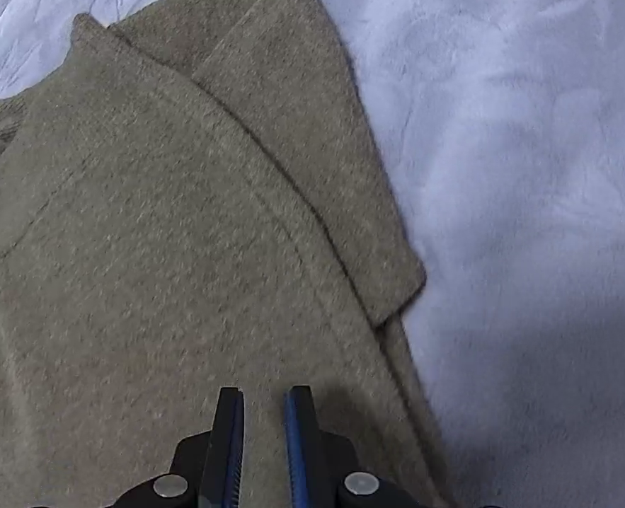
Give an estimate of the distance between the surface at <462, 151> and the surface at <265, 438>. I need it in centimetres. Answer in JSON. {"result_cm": 12.1}
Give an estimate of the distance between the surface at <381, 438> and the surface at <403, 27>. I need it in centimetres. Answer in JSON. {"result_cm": 15.0}
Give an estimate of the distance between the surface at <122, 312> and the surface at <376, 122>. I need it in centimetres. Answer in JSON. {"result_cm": 13.0}
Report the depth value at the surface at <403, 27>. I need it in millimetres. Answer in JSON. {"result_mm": 152}
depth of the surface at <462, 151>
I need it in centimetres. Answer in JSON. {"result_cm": 13.8}
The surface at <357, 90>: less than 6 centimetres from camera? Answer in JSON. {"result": false}
